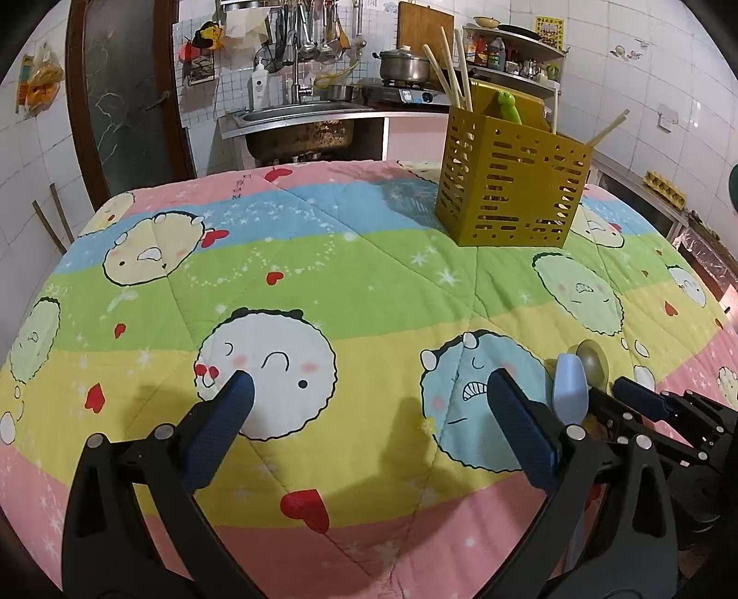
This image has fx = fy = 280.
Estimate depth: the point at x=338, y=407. 14.9 cm
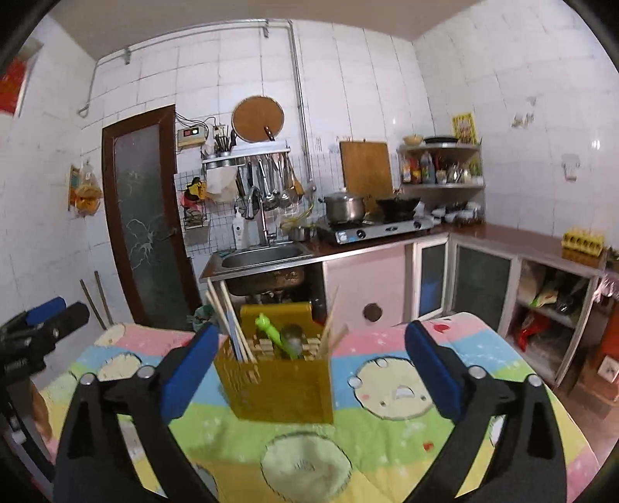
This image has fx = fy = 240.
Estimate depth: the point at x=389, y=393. 31.5 cm
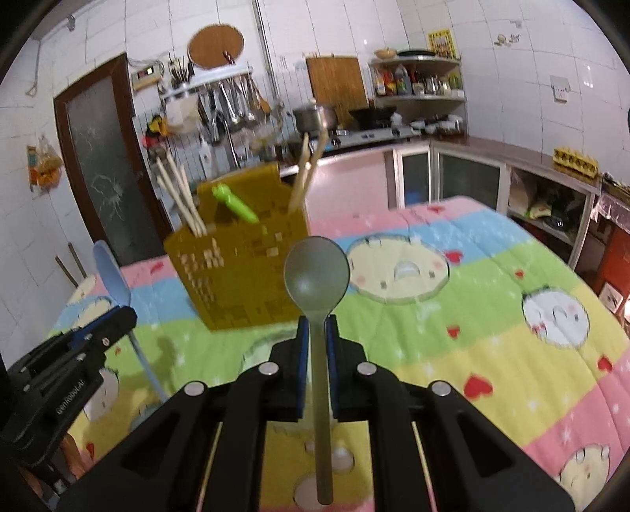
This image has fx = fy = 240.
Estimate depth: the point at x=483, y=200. 112.2 cm
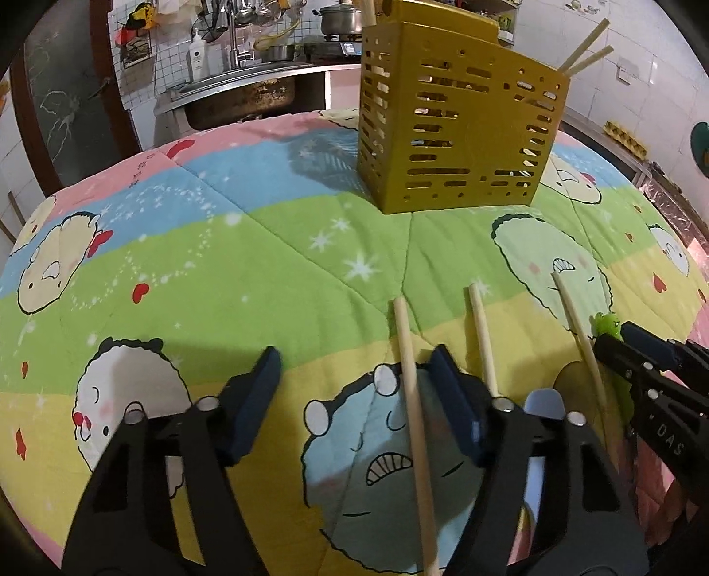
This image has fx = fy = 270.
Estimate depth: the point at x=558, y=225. 19.1 cm
